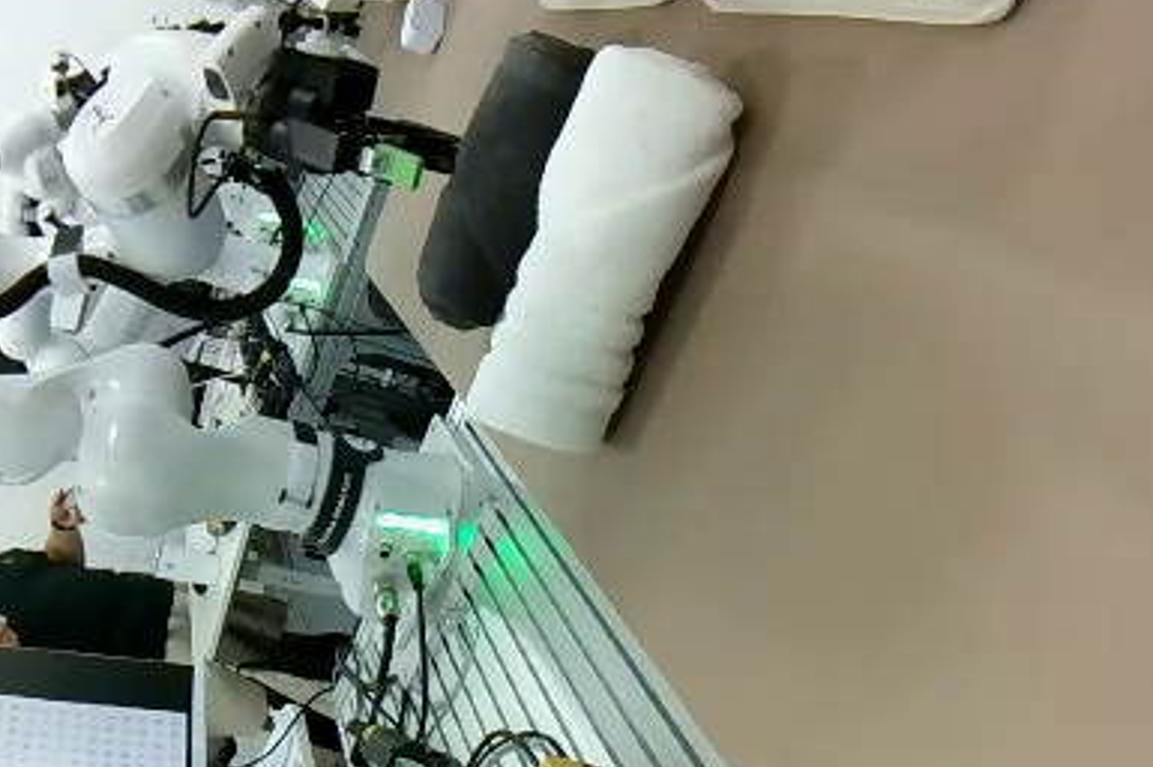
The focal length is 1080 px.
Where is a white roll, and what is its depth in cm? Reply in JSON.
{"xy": [642, 151], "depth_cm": 51.8}
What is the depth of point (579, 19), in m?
0.79
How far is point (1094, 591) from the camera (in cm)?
29.0
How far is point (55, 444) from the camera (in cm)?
105.2
